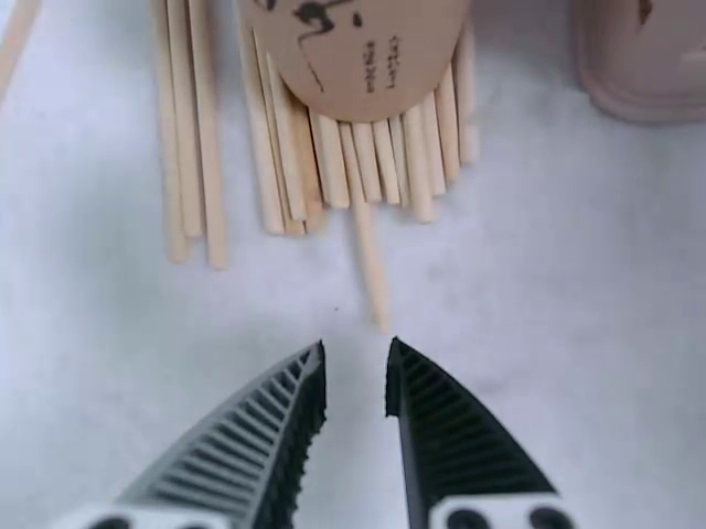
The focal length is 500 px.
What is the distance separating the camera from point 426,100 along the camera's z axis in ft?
0.582

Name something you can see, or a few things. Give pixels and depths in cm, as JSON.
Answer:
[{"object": "chopsticks", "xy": [277, 165], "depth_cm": 18.8}]

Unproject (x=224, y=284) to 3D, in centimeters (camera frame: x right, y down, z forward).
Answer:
(-4.7, 1.0, 19.7)

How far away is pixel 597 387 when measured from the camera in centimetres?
18.0

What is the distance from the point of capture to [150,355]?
0.200 metres

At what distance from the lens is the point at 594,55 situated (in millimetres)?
175

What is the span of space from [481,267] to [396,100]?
2.67 inches

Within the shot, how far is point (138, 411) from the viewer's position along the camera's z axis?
7.85 inches

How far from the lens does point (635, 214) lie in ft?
0.590

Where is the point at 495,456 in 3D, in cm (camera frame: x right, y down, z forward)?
(2.8, 3.7, 9.4)

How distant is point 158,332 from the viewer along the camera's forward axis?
0.655 feet

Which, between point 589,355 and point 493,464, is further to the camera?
point 589,355

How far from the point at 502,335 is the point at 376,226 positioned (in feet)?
0.201

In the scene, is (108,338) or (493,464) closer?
(493,464)

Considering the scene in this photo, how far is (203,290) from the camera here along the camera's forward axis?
7.79 inches

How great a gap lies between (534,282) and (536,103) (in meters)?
0.066

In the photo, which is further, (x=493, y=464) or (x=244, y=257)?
(x=244, y=257)
